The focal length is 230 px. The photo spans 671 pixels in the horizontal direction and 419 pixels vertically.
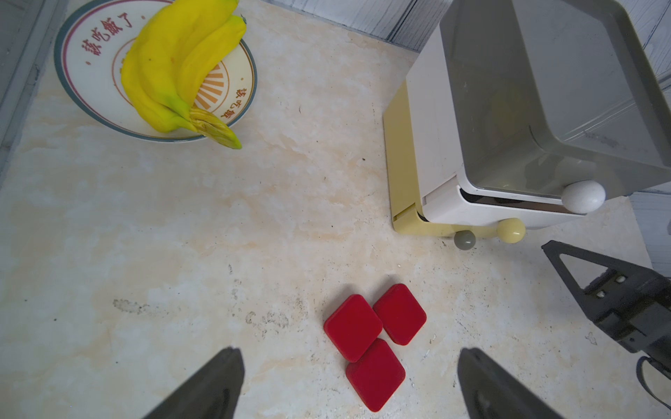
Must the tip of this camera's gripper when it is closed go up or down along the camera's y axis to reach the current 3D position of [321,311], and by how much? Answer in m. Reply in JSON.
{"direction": "down", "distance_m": 0.052}

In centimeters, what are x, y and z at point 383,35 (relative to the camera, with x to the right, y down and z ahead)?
(7.9, -34.2, 45.8)

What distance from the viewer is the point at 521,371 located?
0.35 meters

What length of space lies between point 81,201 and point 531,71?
0.41 metres

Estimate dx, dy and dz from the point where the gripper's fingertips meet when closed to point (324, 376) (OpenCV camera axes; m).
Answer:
(-0.022, 0.116, 0.174)

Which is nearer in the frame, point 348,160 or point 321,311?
point 321,311

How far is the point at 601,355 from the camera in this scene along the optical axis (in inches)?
16.38

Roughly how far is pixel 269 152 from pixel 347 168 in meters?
0.11

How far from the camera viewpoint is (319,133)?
348 mm

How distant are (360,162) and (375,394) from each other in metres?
0.28

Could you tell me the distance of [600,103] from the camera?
202mm

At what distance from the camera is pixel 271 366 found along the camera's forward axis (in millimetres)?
256

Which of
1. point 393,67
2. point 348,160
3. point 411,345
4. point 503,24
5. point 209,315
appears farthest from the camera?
point 393,67

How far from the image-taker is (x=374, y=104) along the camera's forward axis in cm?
39.6

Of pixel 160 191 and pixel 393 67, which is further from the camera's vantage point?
pixel 393 67

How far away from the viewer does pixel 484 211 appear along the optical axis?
0.26 m

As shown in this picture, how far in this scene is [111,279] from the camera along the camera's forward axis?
23.1cm

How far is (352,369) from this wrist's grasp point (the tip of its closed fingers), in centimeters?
20.2

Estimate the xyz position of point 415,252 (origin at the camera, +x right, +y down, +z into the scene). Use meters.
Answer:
(0.107, 0.043, 0.348)

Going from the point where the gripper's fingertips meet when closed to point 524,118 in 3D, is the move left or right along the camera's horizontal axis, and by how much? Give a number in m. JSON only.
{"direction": "right", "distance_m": 0.129}

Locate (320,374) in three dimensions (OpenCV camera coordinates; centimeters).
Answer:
(-2.7, 16.4, 26.8)

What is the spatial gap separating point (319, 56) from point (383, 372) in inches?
17.32

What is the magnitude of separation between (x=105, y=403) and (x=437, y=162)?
0.38 metres

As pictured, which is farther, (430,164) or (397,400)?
(397,400)

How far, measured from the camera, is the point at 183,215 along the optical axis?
0.27 m

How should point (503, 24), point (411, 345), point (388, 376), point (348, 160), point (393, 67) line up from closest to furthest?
point (503, 24) → point (388, 376) → point (411, 345) → point (348, 160) → point (393, 67)

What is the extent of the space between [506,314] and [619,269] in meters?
0.17
